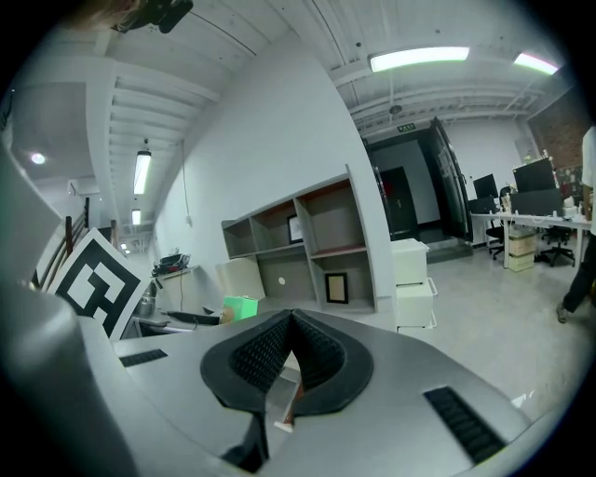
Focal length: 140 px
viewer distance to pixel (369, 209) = 0.58 m
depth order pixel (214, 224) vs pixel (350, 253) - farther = pixel (214, 224)
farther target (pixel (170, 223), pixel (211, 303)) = pixel (170, 223)
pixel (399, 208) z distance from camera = 3.47 m
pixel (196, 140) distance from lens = 1.24 m
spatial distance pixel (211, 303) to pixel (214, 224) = 1.04 m
